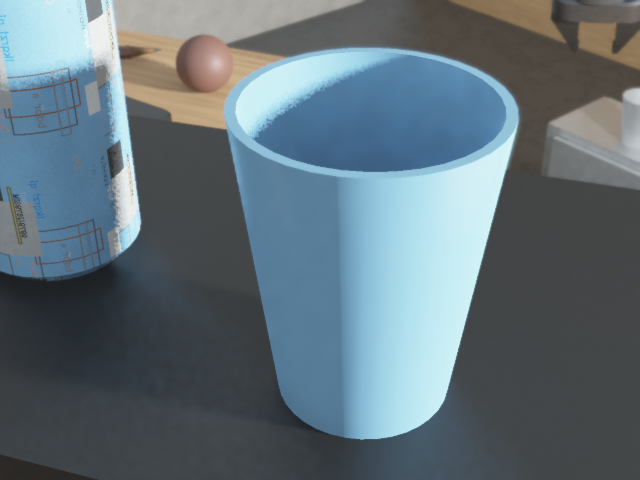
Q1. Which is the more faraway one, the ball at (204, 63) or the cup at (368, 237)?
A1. The ball

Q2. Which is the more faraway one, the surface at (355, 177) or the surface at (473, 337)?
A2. The surface at (473, 337)

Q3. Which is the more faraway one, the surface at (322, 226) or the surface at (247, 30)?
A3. The surface at (247, 30)

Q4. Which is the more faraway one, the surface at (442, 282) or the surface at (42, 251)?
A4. The surface at (42, 251)

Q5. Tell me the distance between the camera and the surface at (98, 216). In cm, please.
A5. Around 33.0cm

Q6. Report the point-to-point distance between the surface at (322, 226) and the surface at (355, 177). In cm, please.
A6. Around 1.8cm

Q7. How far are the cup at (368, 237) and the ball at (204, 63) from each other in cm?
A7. Around 44.0cm

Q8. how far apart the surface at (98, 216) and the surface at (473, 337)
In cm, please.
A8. Around 13.5cm

